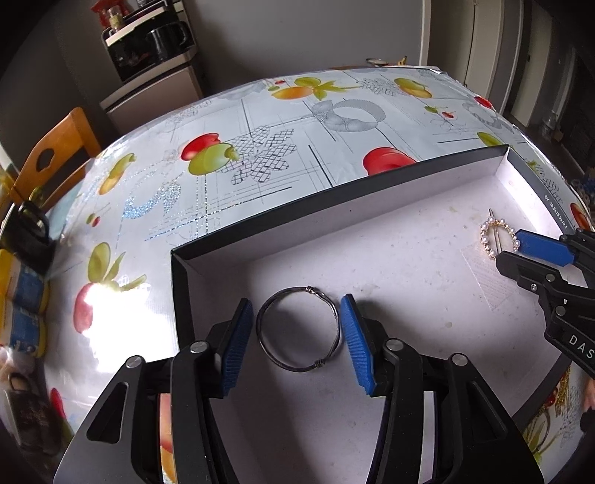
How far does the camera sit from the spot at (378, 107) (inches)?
Depth: 9.5 inches.
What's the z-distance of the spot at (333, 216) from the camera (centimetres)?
I'd say 13.9 centimetres.
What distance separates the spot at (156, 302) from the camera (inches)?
It's 5.8 inches away.
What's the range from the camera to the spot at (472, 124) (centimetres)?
Maybe 21.6 centimetres.
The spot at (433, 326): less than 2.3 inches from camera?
No.
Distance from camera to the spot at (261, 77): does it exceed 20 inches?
Yes.
